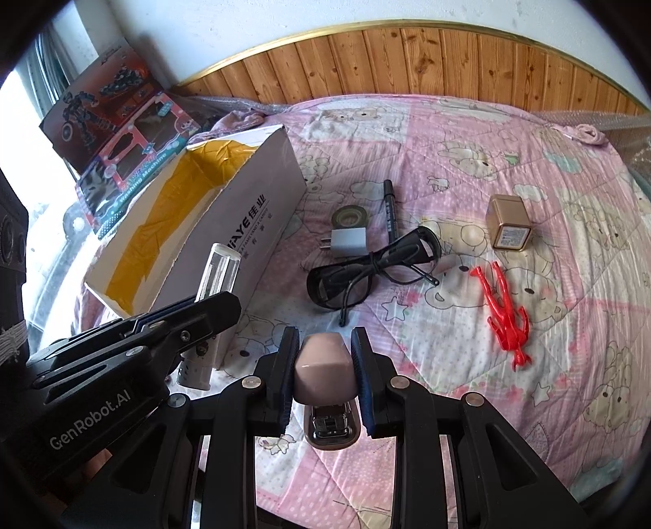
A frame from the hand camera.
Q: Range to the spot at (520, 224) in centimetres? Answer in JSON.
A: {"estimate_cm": 21.0}
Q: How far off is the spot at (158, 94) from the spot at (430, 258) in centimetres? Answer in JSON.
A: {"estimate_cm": 97.5}
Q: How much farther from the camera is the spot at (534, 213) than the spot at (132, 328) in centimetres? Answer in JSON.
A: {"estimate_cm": 15.8}
